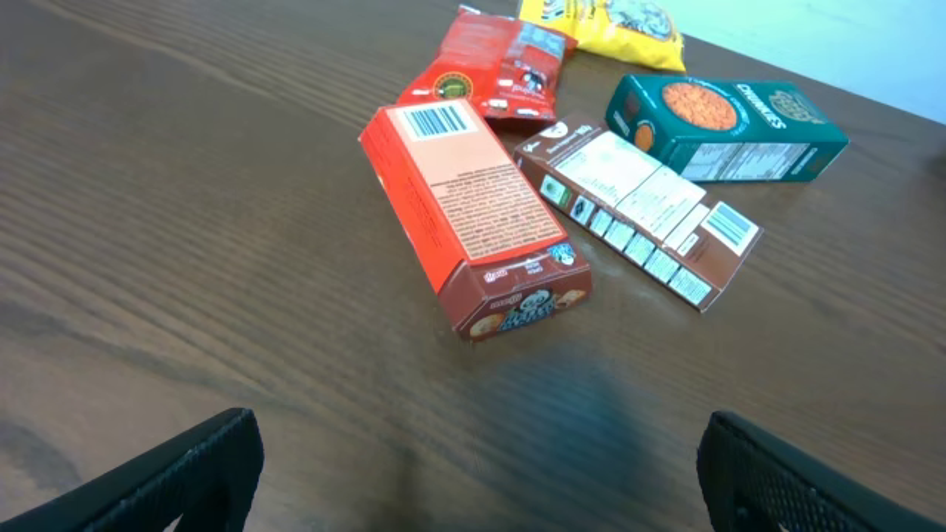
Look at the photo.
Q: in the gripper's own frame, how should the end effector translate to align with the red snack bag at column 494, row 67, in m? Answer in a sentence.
To point right at the red snack bag, I need to shift 0.013 m to the right and 0.049 m up.
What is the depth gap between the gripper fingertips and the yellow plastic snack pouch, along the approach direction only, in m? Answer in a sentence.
Along where the gripper points, the separation between its tips and the yellow plastic snack pouch is 0.413 m.
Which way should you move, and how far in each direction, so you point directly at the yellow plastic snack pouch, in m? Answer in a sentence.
To point right at the yellow plastic snack pouch, I need to shift 0.132 m to the right and 0.076 m up.
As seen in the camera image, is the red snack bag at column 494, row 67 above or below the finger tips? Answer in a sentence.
In the camera image, the red snack bag at column 494, row 67 is above the finger tips.
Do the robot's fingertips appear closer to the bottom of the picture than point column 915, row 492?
No.
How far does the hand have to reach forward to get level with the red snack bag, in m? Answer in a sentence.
In the gripper's forward direction, the gap from the tips to the red snack bag measures 0.309 m.
